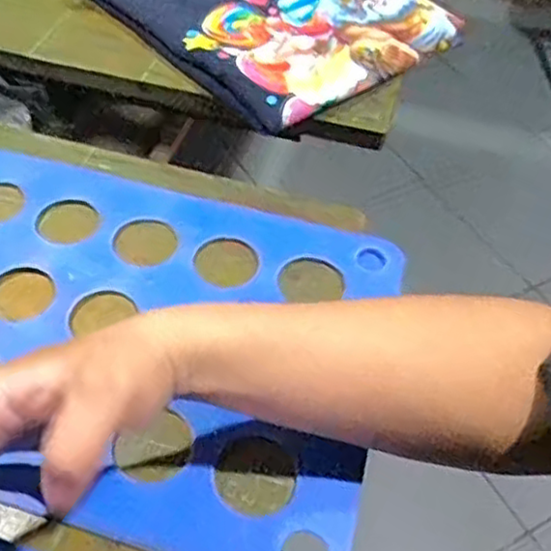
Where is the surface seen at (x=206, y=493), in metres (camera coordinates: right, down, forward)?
(-0.034, 0.105, 0.349)

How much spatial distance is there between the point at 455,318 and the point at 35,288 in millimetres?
238

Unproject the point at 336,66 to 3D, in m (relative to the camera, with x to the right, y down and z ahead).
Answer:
(0.048, -0.163, 0.547)

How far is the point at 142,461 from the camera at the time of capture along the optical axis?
35.8 cm

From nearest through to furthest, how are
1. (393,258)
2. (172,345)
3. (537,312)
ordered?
(172,345) → (537,312) → (393,258)

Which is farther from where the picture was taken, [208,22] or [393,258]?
[208,22]

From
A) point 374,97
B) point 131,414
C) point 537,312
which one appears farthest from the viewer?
point 374,97

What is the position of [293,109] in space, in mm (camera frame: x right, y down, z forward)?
(13, -122, 517)

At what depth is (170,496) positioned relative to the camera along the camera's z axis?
0.348 metres

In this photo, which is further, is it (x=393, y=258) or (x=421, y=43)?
(x=421, y=43)

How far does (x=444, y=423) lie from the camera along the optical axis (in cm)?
31.2

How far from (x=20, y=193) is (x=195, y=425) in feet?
0.672

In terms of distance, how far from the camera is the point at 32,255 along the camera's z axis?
1.404 feet

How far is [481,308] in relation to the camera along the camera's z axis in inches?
13.14

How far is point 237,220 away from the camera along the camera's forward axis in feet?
1.516

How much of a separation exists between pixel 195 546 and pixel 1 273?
0.198 m

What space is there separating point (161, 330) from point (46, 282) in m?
0.151

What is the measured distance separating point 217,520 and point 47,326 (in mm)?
143

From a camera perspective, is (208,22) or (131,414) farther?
(208,22)

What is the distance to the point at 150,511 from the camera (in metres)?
0.342

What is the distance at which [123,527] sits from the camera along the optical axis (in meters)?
0.336

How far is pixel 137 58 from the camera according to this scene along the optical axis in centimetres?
56.8

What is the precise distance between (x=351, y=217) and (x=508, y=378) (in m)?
0.191
